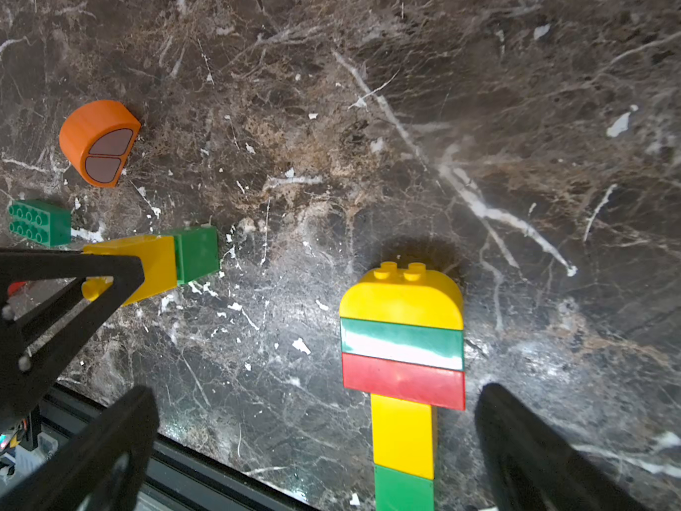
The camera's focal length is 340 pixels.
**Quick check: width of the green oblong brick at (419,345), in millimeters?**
Approx. 18 millimeters

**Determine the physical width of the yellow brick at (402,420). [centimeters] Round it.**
Approx. 3 centimeters

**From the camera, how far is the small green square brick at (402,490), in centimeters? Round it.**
Approx. 18 centimeters

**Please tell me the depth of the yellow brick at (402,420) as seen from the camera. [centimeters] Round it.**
Approx. 18 centimeters

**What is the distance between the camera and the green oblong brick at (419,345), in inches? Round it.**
Approx. 7 inches

